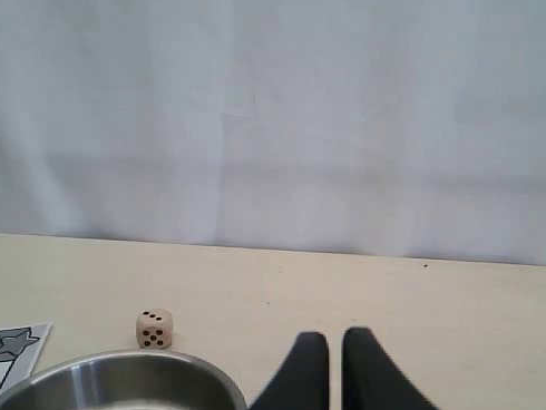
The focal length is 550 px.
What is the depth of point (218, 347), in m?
0.514
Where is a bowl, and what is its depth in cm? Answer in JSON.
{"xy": [104, 358], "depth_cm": 42.7}
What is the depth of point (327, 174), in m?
0.669
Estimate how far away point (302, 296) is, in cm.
61.1
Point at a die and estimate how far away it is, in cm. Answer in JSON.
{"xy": [155, 329], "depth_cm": 49.6}
